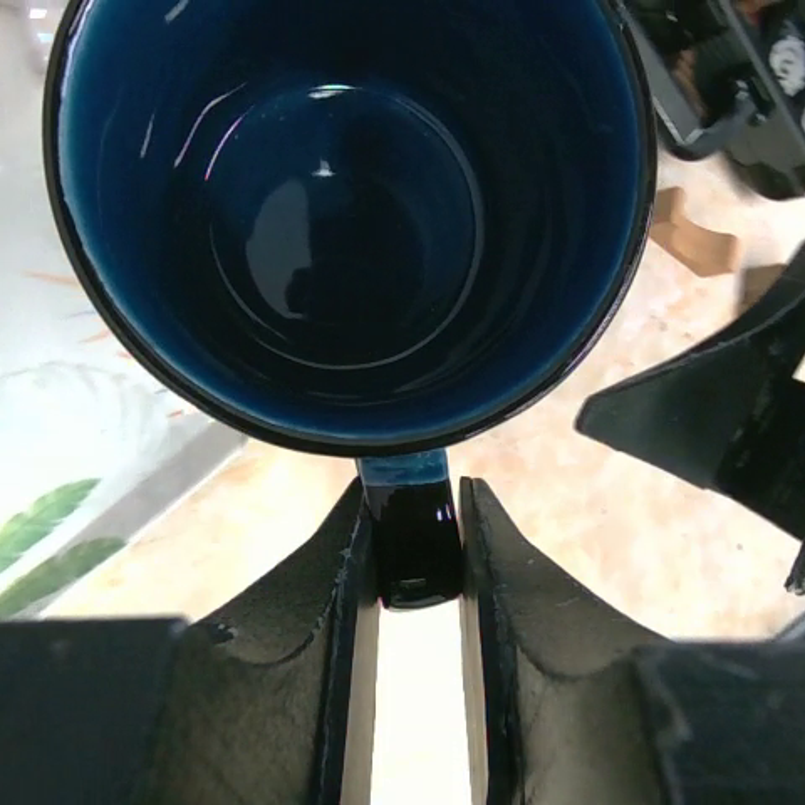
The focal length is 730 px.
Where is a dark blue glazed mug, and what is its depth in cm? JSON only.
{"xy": [349, 217], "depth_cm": 14.7}
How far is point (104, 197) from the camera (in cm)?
10.5
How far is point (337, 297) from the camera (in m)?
0.149
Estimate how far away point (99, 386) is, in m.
0.261
